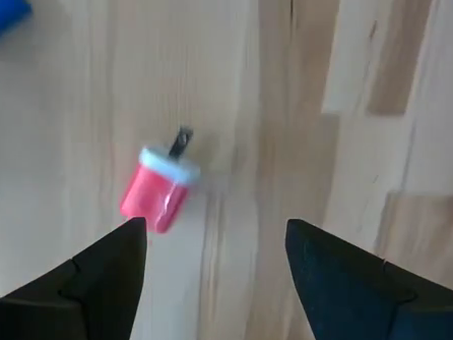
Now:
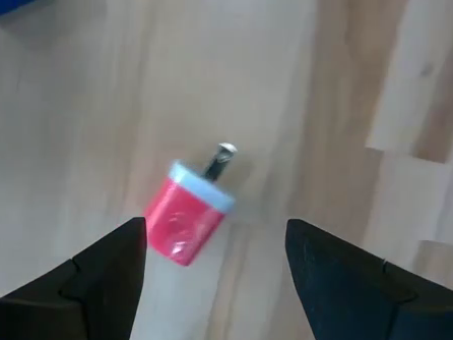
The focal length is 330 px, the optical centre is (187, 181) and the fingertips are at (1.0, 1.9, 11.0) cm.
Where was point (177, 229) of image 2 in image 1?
[150, 204]
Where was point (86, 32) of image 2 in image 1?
[59, 44]
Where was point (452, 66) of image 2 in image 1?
[398, 23]
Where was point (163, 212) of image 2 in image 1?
[137, 192]
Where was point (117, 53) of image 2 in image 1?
[86, 58]
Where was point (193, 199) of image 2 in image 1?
[160, 177]
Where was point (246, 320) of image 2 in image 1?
[231, 277]
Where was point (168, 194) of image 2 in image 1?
[139, 176]
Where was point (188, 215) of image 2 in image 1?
[158, 191]
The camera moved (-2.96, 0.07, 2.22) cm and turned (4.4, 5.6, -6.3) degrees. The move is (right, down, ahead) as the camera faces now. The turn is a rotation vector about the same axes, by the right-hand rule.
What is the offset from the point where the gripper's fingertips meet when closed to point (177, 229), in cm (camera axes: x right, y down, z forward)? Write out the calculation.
Match in image 1: (150, 204)
Lens distortion: small
Corrected for the turn = (150, 204) rotated by (-4.4, -5.6, 6.3) degrees = (113, 224)
Disparity in x = 113 - 177 = -64 px
Pixels from centre = 113 - 187 = -74 px
Depth = (focal length · move right - pixels from centre · move ahead) / disparity = (330 · (-2.96) - (-74) · 2.22) / (-64) = (-976.8 - (-164.28)) / (-64) = -812.52 / (-64) = 12.7 cm
Right of the camera = (x - centre x) · depth / focal length = (177 - 187) · 12.7 / 330 = -0.4 cm
Down from the camera = (y - centre y) · depth / focal length = (229 - 181) · 12.7 / 330 = 1.8 cm
Offset = (right, down, depth) - fingertips = (-0.4, 1.8, 12.7) - (1.0, 1.9, 11.0) = (-1.4, -0.1, 1.7) cm
Between the fingers? no
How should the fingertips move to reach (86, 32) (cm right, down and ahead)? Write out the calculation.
Match in image 1: (59, 44)
Lens distortion: small
Corrected for the turn = (59, 44) rotated by (-4.4, -5.6, 6.3) degrees = (40, 53)
Disparity in x = 40 - 86 = -46 px
Pixels from centre = 40 - 187 = -147 px
Depth = (focal length · move right - pixels from centre · move ahead) / disparity = (330 · (-2.96) - (-147) · 2.22) / (-46) = (-976.8 - (-326.34)) / (-46) = -650.46 / (-46) = 14.1 cm
Right of the camera = (x - centre x) · depth / focal length = (86 - 187) · 14.1 / 330 = -4.3 cm
Down from the camera = (y - centre y) · depth / focal length = (32 - 181) · 14.1 / 330 = -6.4 cm
Offset = (right, down, depth) - fingertips = (-4.3, -6.4, 14.1) - (1.0, 1.9, 11.0) = (-5.3, -8.3, 3.1) cm
Between the fingers? no
